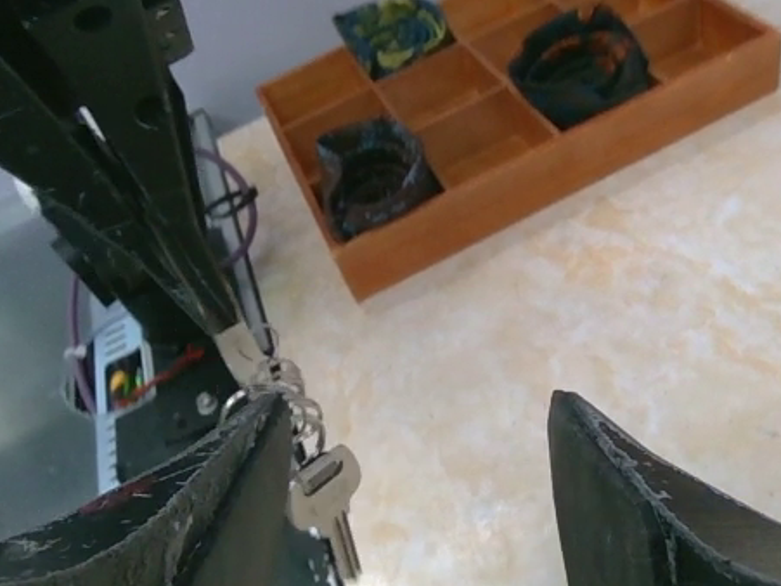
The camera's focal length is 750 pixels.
> In this photo, which way must the key travel vertically to reach the orange compartment tray seen at 508,163: up or down?
Up.
> Is the key to the left or right of the orange compartment tray seen at 508,163 in the image?
Left.
> In this image, would the dark cloth seen at 579,66 be right or left of the key?
Right.
> Is the dark cloth seen at 579,66 less than 160 millimetres wide?
Yes.
> If the dark cloth seen at 579,66 stays put, does the key need a nudge closer to the camera or farther from the camera to meet it?
Farther.
